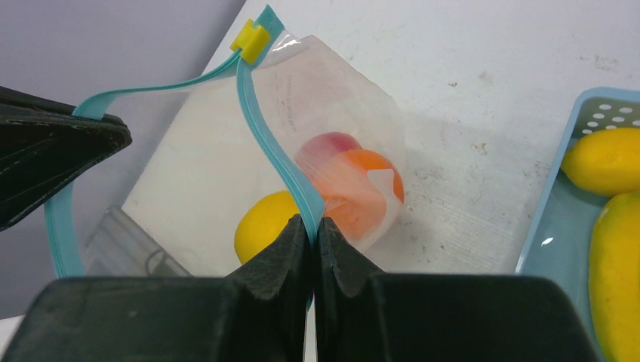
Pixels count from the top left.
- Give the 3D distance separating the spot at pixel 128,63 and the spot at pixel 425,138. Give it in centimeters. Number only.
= 49.3
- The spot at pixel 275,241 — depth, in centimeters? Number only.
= 10.6
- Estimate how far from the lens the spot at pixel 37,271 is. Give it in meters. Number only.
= 0.600
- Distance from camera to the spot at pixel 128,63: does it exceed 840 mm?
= No
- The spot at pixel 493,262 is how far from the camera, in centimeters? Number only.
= 35.3
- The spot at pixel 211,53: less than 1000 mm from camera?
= Yes
